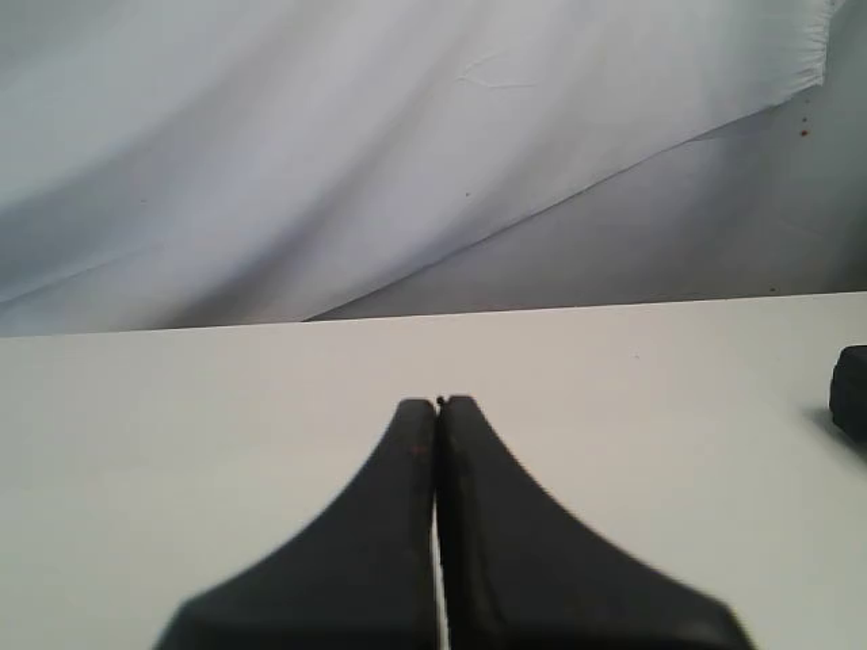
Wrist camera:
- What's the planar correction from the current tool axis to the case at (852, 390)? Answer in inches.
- Move the gripper 11 in to the right and 6 in down.
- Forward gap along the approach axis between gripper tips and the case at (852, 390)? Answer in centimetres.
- Approximately 31 cm.
